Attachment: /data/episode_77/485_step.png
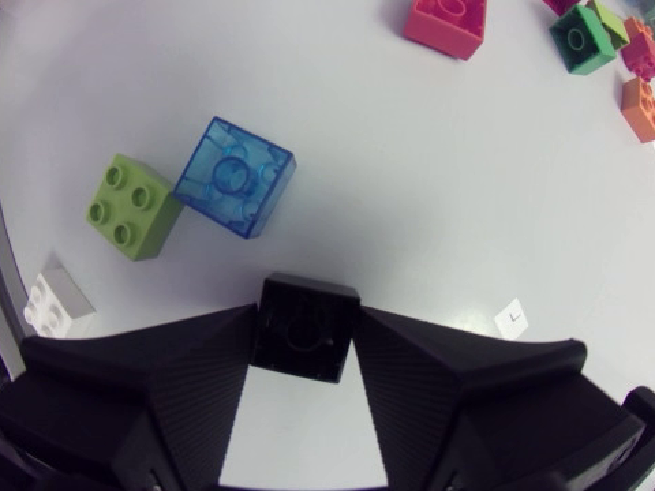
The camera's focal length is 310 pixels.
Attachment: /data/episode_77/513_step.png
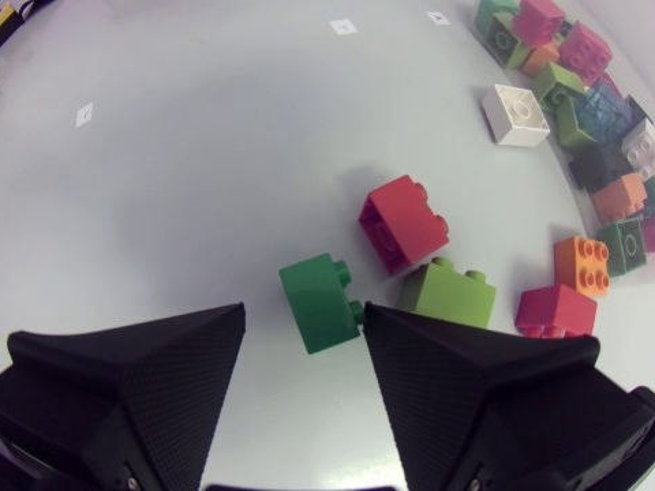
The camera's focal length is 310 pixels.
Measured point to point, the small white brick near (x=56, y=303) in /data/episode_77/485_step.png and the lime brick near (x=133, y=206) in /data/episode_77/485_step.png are 6.8cm apart.
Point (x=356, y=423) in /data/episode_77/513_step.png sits 12.4cm from the camera.
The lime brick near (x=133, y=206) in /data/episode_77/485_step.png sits 9.7cm from the camera.
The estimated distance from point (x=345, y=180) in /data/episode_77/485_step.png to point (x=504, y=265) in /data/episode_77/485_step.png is 7.9cm.
